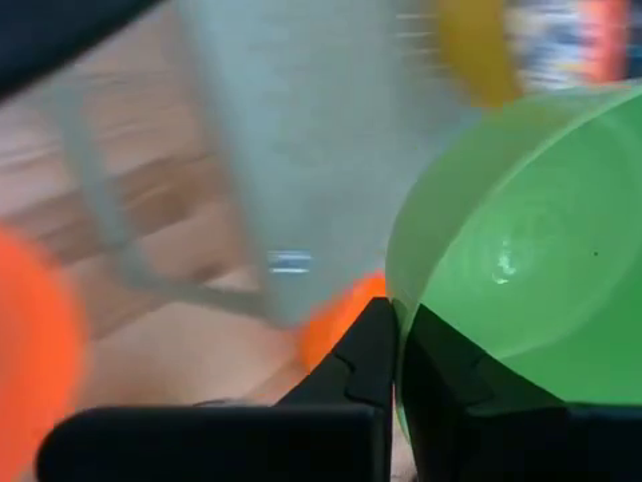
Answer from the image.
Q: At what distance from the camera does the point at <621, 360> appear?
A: 13cm
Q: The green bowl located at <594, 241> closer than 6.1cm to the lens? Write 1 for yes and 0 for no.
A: 0
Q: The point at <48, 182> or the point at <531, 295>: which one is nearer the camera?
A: the point at <531, 295>
